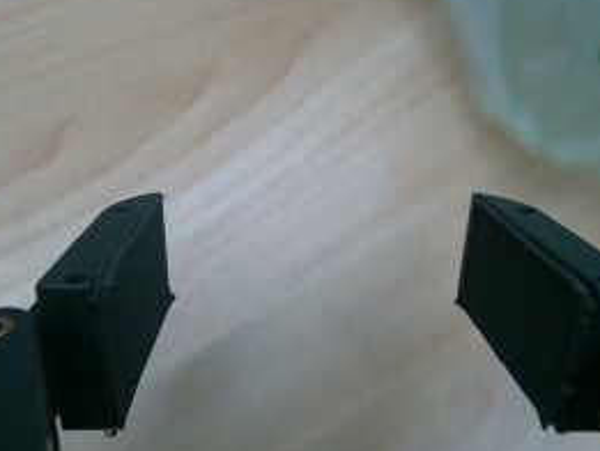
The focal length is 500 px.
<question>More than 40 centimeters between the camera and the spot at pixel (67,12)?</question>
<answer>No</answer>
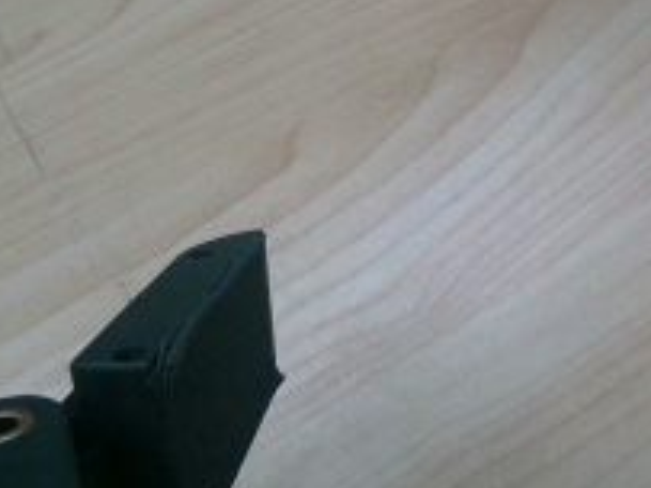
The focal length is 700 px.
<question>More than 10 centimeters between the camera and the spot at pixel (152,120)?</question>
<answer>Yes</answer>
